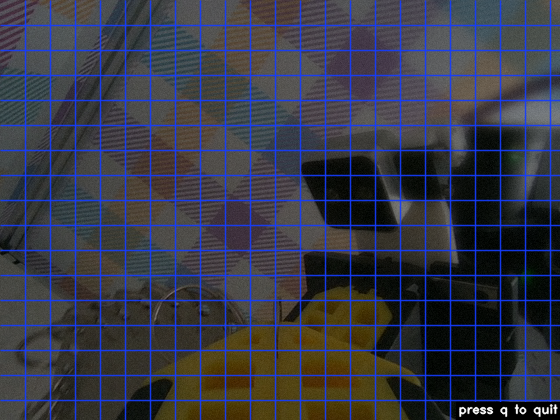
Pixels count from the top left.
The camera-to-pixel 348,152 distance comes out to 14.6 cm.
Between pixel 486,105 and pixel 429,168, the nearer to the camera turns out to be pixel 429,168.
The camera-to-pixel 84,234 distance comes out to 68.1 cm.
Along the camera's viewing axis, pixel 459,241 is 21.6 cm out.
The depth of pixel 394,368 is 6.6 cm.
